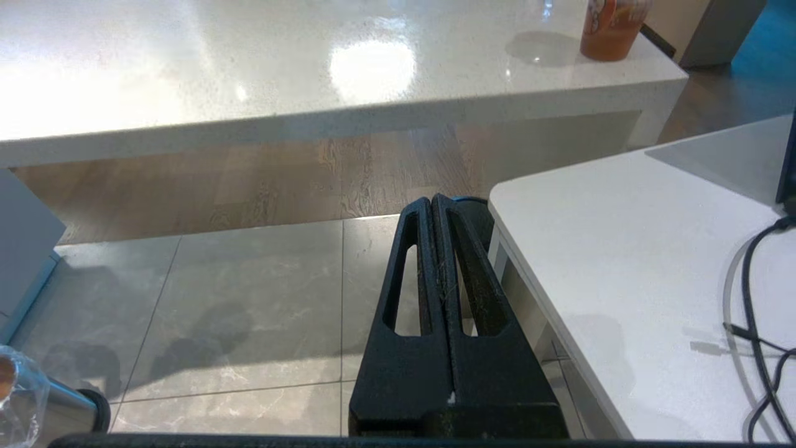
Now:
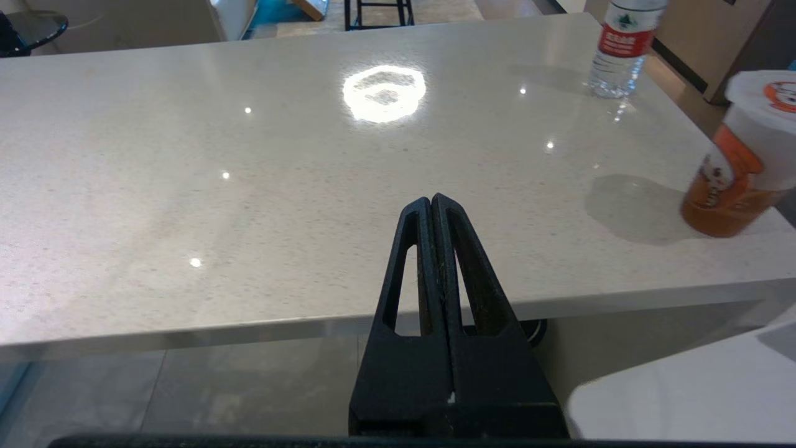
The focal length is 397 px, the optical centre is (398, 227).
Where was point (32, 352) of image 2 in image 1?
[61, 146]
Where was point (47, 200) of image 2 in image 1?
[66, 60]
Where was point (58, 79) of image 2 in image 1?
out of view
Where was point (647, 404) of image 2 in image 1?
[551, 192]
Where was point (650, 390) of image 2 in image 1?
[555, 184]
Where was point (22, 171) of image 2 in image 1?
[42, 44]
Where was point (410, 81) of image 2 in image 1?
out of view
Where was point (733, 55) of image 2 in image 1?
[697, 19]
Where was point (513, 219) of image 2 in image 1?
[446, 57]
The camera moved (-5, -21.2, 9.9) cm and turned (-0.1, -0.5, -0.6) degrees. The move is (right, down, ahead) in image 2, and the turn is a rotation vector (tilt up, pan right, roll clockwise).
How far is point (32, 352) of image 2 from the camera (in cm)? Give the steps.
Same point in image 1: (61, 146)
Lens distortion: small
With the camera's turn undone = (61, 146) rotated by (0.1, 0.5, 0.6) degrees = (68, 142)
Disparity in y = 142 - 352 = -210 px
Pixels from centre = 142 - 227 = -85 px
Depth = (focal length · move down - pixels from centre · move ahead) / disparity = (397 · (-21.2) - (-85) · 9.9) / (-210) = (-8416.4 - (-841.5)) / (-210) = -7574.9 / (-210) = 36.1 cm
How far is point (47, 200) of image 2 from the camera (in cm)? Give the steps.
Same point in image 1: (66, 60)
Lens distortion: small
With the camera's turn undone = (66, 60) rotated by (0.1, 0.5, 0.6) degrees = (73, 57)
Disparity in y = 57 - 200 = -143 px
Pixels from centre = 57 - 227 = -170 px
Depth = (focal length · move down - pixels from centre · move ahead) / disparity = (397 · (-21.2) - (-170) · 9.9) / (-143) = (-8416.4 - (-1683)) / (-143) = -6733.4 / (-143) = 47.1 cm
